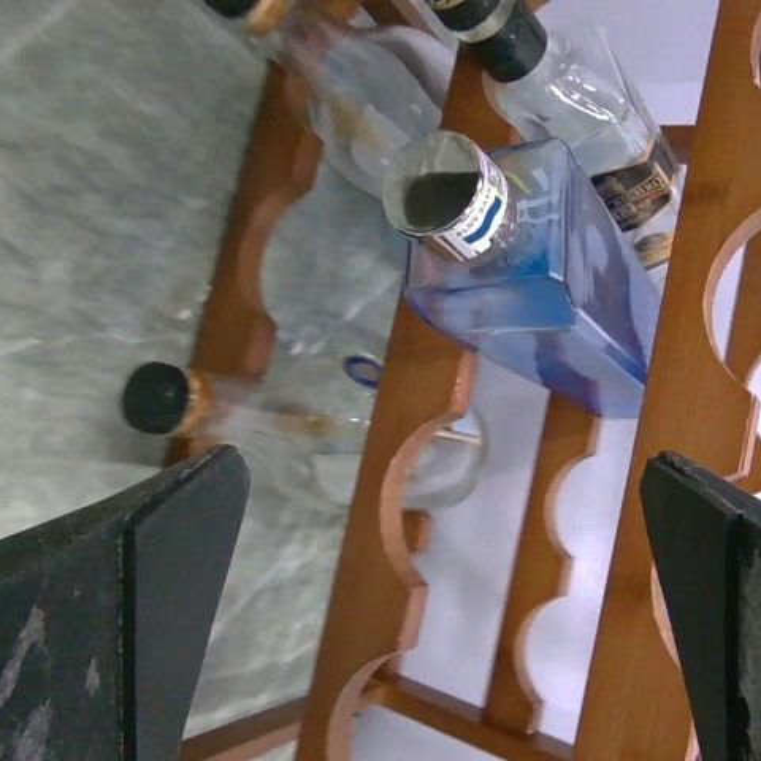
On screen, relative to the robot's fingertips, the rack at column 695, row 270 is higher.
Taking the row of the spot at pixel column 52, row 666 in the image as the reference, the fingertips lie above it.
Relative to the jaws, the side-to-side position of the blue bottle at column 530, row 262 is 0.025 metres to the right.
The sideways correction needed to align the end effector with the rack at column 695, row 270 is 0.085 metres to the right.
